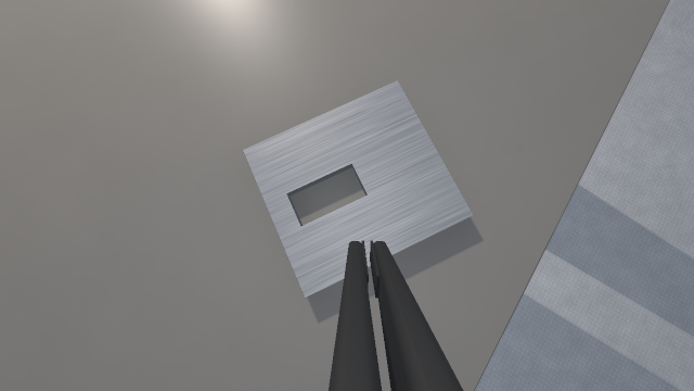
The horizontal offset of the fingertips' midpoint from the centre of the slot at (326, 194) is 0.050 m.
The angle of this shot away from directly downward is 10 deg.
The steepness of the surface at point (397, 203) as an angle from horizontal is 0 deg.
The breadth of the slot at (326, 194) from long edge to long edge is 0.029 m.
